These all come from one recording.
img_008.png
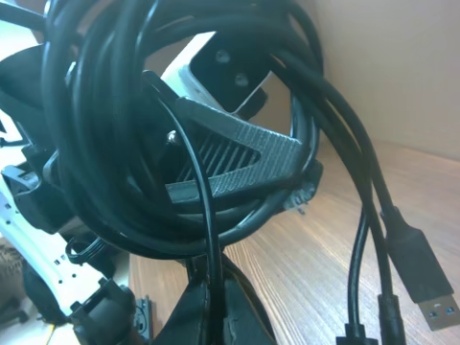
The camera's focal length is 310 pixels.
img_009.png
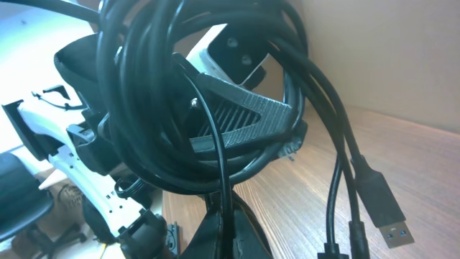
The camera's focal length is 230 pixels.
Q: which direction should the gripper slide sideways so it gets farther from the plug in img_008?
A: Left
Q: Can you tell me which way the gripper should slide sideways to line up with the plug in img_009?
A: Right
